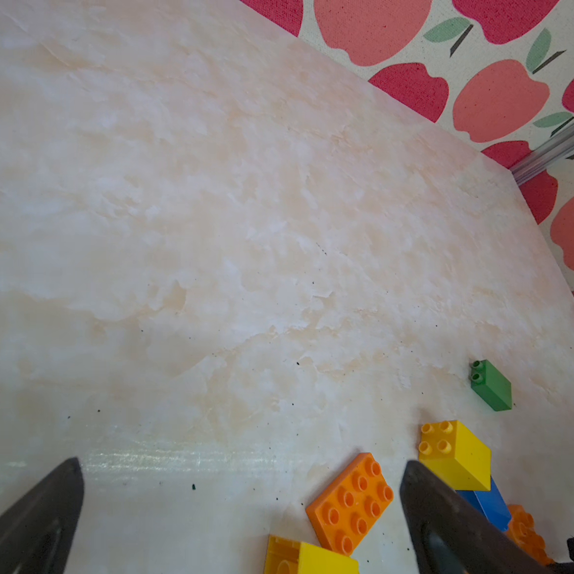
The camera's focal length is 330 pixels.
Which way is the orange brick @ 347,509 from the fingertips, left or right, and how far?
Roughly 6.7 centimetres right.
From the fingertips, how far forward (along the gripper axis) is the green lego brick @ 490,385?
I'd say 19.2 centimetres.
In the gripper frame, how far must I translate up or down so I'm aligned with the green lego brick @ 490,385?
You'd move 14.4 centimetres down.
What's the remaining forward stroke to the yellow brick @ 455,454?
10.4 centimetres more.
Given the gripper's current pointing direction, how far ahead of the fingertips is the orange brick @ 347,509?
6.5 centimetres from the fingertips.
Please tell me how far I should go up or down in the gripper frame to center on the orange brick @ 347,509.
Offset is 12.4 centimetres down.
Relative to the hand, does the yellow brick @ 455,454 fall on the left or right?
Looks like right.
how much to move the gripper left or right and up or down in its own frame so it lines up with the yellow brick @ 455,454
The gripper should go 16.0 centimetres right and 12.6 centimetres down.
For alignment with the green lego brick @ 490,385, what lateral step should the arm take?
Looks like 25.3 centimetres right.
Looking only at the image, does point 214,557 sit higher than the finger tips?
No.
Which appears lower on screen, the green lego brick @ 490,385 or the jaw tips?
In the frame, the jaw tips appear lower than the green lego brick @ 490,385.
